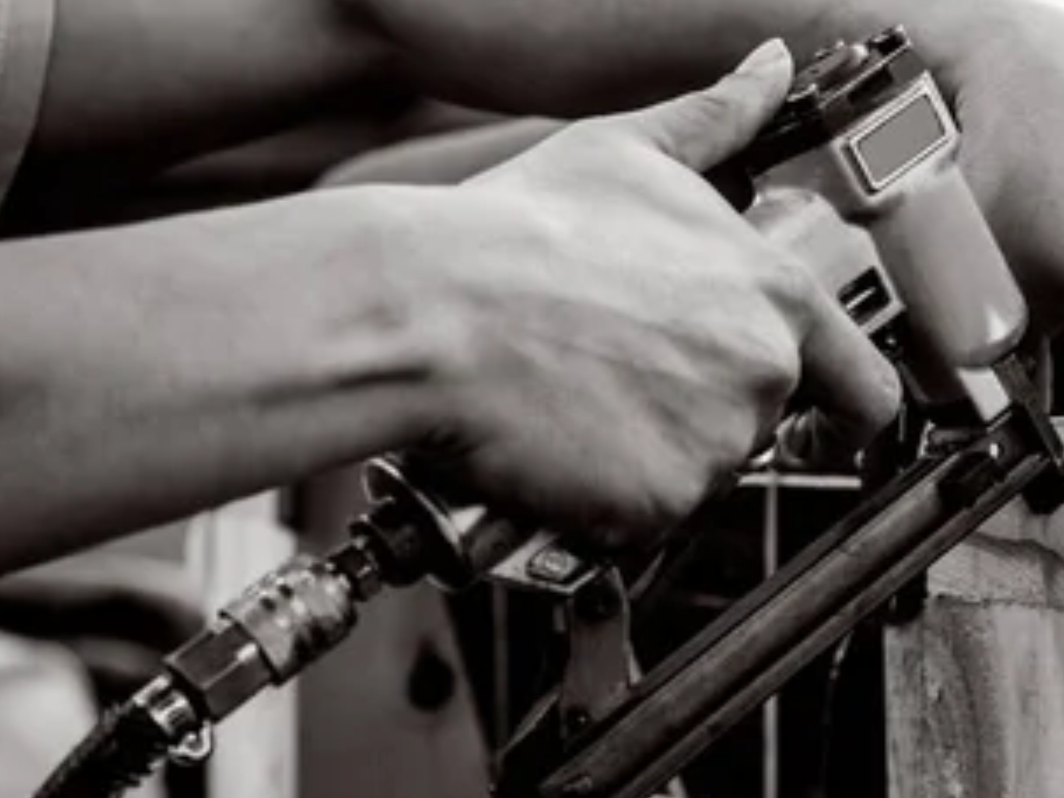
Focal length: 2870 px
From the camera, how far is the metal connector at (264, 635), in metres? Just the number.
0.740
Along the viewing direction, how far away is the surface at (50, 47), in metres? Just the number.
1.012
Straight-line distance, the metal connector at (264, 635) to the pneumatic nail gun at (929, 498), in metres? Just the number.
0.189
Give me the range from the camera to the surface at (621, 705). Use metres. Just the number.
0.759
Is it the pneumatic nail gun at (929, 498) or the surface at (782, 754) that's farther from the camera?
surface at (782, 754)
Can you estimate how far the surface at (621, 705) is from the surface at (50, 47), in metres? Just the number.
0.395
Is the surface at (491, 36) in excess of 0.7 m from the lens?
yes
